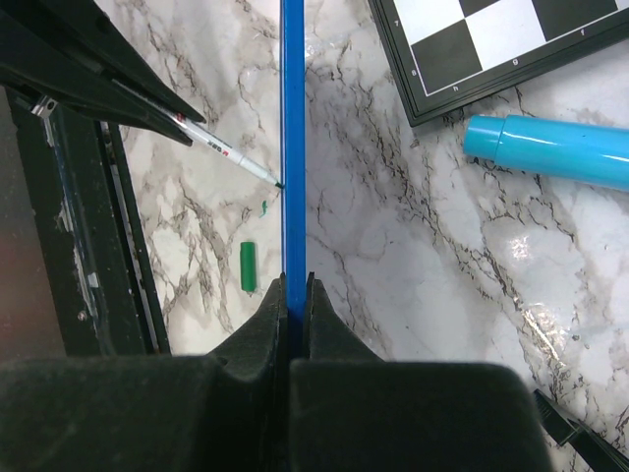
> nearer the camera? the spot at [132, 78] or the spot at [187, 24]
The spot at [132, 78]
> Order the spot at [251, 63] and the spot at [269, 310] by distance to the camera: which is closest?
The spot at [269, 310]
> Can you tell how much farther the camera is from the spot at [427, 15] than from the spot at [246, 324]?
147 millimetres
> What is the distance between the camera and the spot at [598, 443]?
224 millimetres
